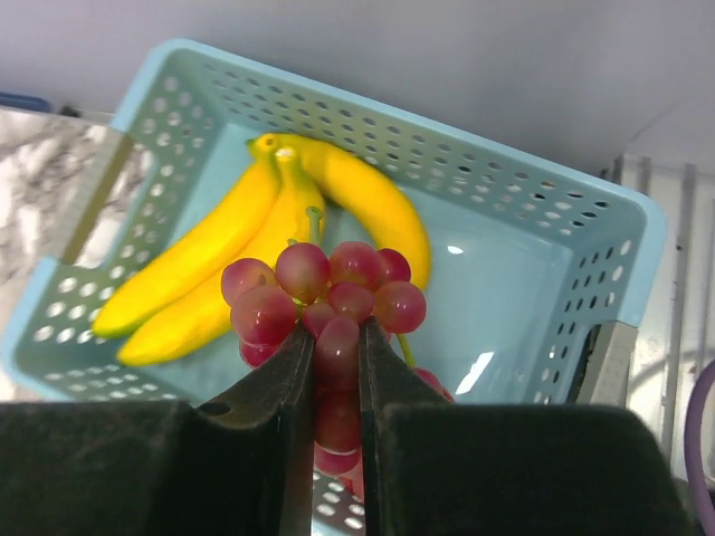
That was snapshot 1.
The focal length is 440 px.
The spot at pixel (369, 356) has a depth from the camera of 4.1 inches.
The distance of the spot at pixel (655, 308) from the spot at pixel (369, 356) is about 10.3 inches.
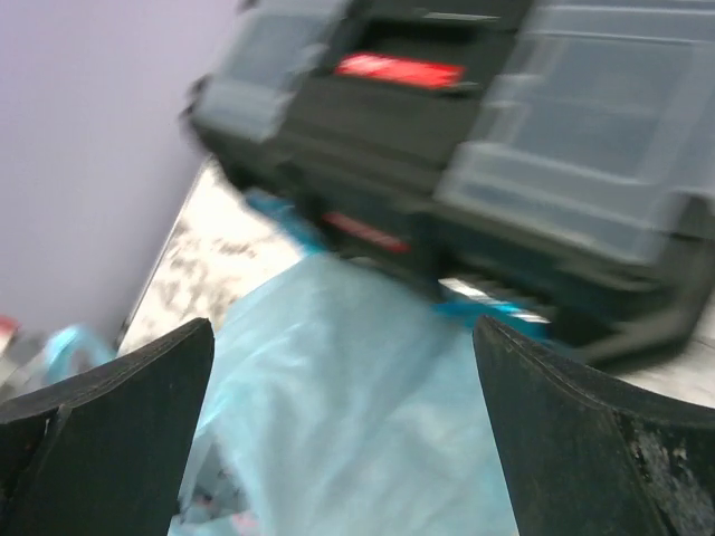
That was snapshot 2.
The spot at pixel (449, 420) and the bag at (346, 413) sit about 2.7 inches from each other.
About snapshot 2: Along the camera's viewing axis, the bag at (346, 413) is 10.9 inches out.
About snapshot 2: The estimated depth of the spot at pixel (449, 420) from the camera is 11.3 inches.
